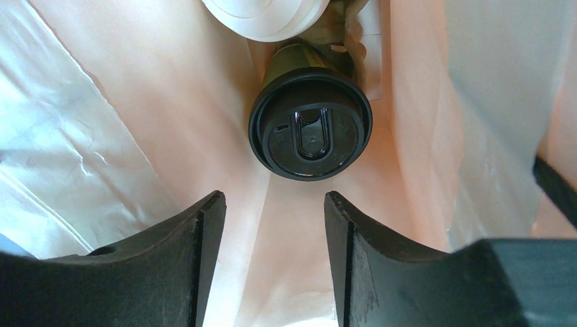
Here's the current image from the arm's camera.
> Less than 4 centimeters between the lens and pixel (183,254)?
no
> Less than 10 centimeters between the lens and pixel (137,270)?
yes
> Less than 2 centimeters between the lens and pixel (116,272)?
no
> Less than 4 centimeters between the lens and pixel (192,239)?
no
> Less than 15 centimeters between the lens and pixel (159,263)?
yes
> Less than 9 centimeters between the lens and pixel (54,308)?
yes
